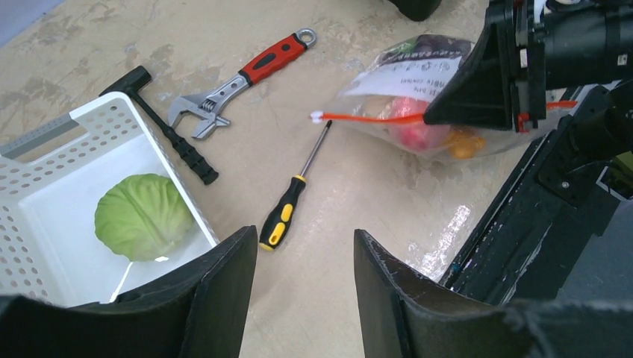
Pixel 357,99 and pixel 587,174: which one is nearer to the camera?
Pixel 357,99
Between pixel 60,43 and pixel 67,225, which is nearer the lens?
Pixel 67,225
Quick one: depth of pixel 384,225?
Around 43.2 cm
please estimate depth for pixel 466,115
Around 29.8 cm
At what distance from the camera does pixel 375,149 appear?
Around 46.0 cm
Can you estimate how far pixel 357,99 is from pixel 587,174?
Around 35.3 cm
